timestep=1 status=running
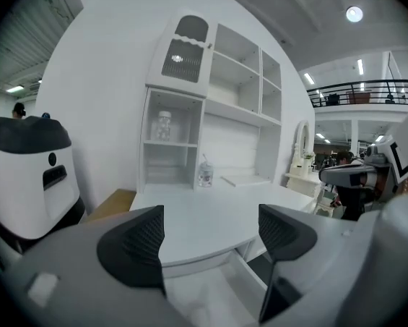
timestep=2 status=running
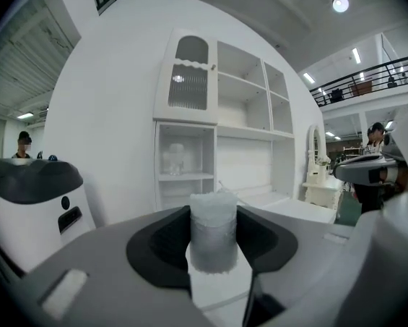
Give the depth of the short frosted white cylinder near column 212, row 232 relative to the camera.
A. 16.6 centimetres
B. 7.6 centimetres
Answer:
B. 7.6 centimetres
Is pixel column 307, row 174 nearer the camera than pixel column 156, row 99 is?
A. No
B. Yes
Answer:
A. No
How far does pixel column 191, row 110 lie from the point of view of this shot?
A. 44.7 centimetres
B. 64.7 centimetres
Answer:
A. 44.7 centimetres
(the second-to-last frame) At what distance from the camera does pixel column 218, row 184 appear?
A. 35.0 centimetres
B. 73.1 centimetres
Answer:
B. 73.1 centimetres
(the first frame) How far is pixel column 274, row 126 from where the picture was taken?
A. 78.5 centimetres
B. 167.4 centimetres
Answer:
A. 78.5 centimetres
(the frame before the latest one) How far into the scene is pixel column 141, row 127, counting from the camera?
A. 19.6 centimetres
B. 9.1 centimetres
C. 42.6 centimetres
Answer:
C. 42.6 centimetres
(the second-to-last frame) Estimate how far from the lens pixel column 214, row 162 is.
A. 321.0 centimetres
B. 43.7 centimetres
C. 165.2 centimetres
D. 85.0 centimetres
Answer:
D. 85.0 centimetres
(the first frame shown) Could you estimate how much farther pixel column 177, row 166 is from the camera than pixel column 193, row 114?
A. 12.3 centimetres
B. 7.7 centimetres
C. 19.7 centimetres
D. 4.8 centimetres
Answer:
A. 12.3 centimetres
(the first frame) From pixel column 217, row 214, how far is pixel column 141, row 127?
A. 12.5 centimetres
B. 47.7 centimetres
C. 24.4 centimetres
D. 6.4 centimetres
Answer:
B. 47.7 centimetres
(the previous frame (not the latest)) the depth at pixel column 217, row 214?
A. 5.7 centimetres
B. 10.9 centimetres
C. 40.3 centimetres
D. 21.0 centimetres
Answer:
C. 40.3 centimetres
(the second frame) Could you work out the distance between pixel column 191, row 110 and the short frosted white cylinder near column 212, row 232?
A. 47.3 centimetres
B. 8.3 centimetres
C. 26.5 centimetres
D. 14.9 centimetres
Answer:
A. 47.3 centimetres
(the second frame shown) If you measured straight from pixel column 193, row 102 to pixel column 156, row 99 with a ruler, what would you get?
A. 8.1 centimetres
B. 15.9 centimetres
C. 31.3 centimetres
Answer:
B. 15.9 centimetres
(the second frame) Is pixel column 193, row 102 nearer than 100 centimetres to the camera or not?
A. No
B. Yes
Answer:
B. Yes
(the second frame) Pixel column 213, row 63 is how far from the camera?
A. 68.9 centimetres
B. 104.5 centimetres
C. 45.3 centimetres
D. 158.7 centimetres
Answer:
C. 45.3 centimetres
